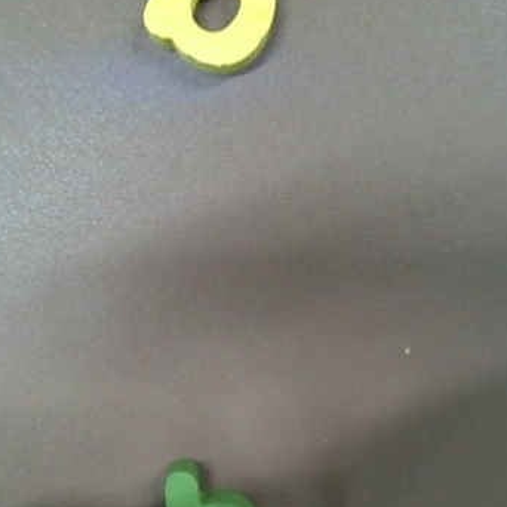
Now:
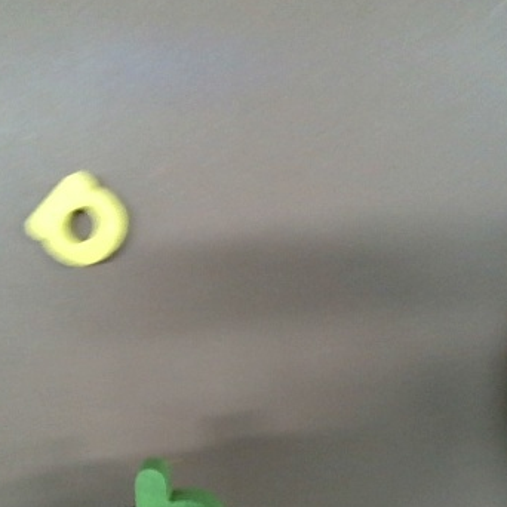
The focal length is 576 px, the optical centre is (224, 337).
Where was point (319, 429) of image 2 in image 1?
out of view
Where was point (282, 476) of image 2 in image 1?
out of view
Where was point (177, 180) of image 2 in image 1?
out of view
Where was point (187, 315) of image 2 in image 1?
[391, 118]
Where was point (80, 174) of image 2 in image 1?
out of view
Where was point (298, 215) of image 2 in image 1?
out of view
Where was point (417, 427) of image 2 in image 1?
out of view
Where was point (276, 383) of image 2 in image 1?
out of view
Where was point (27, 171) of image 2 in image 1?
out of view
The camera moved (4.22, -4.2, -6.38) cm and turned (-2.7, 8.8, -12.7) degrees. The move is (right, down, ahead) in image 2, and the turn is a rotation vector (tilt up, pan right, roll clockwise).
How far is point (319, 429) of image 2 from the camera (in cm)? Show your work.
Same point in image 1: out of view, so can't triangulate
Estimated depth ~ 21.4 cm
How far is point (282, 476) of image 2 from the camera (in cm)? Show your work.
Same point in image 1: out of view, so can't triangulate
Estimated depth ~ 21.8 cm
